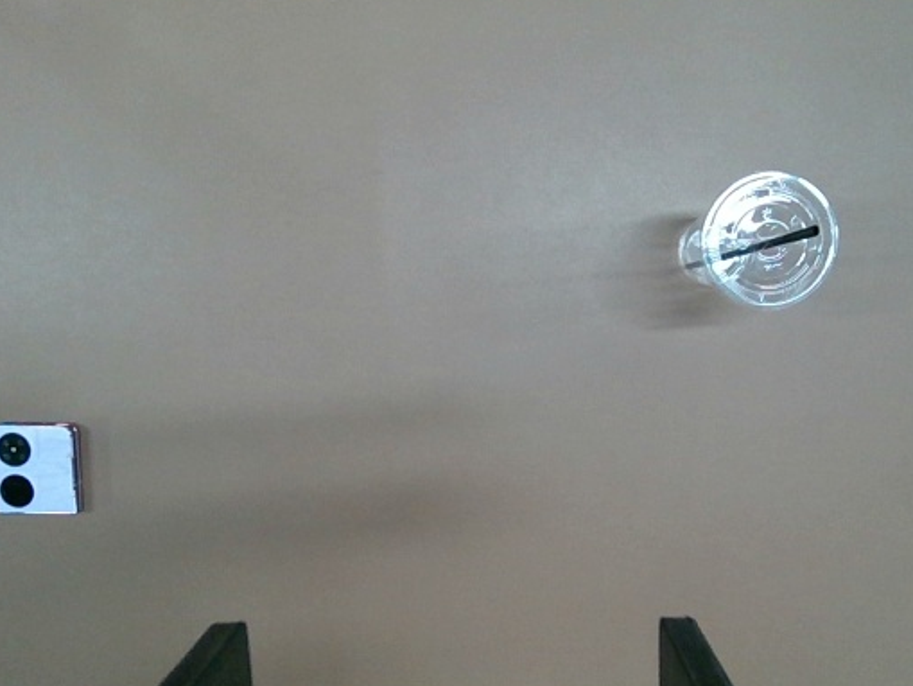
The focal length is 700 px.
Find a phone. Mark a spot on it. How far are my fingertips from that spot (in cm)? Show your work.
Where the fingertips would meet: pixel (455, 631), depth ≈ 16.4 cm
Phone: pixel (34, 467), depth ≈ 64.4 cm
Ahead = object depth − fingertip depth = 64.4 − 16.4 = 48.0 cm
Right of the fingertips ≈ -42.6 cm
Down from the fingertips ≈ 2.4 cm
Distance = √(ahead² + right² + down²) = √(48.0² + (-42.6)² + 2.4²) = 64.2 cm
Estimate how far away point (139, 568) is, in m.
0.676
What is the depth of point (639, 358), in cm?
64.2
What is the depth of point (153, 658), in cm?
68.9
